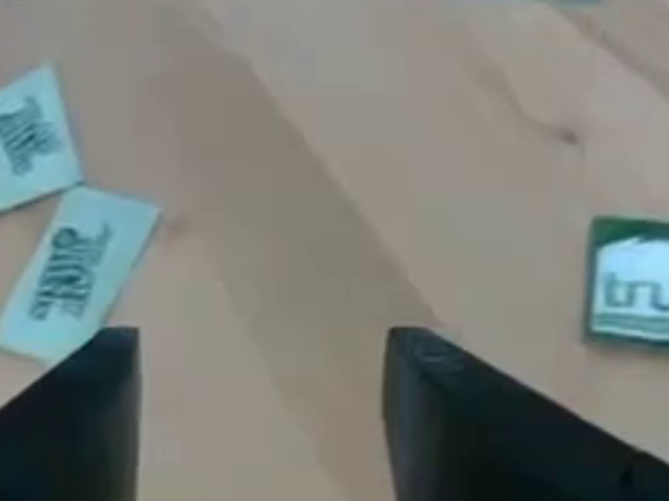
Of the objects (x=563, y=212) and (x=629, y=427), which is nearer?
(x=629, y=427)

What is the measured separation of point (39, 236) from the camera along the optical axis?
0.308 metres

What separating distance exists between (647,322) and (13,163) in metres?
0.212

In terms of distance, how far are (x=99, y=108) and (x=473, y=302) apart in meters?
0.153

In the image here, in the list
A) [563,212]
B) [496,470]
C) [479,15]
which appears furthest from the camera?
[479,15]

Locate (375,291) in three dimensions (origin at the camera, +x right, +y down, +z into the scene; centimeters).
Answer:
(1.0, 1.2, 28.0)

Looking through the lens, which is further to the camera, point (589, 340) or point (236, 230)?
point (236, 230)

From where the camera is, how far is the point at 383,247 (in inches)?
11.30

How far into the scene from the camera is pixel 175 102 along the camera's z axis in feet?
1.087

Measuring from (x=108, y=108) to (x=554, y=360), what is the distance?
6.93 inches

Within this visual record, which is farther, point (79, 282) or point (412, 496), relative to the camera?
point (79, 282)

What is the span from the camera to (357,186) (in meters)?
0.300

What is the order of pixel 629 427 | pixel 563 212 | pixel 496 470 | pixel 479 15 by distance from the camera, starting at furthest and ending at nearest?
pixel 479 15 > pixel 563 212 > pixel 629 427 > pixel 496 470

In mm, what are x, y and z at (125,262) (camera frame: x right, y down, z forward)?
(-67, 4, 296)

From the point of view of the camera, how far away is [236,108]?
32.5 centimetres

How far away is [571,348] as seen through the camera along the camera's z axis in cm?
26.2

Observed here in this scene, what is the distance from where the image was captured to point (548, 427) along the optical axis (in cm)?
8.4

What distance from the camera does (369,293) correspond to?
27.9 cm

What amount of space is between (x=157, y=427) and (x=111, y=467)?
18.4cm

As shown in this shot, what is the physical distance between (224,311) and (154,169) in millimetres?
63

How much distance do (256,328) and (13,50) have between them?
16.9cm

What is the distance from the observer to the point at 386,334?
27.2 centimetres

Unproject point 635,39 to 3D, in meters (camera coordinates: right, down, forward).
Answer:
(0.092, -0.067, 0.315)
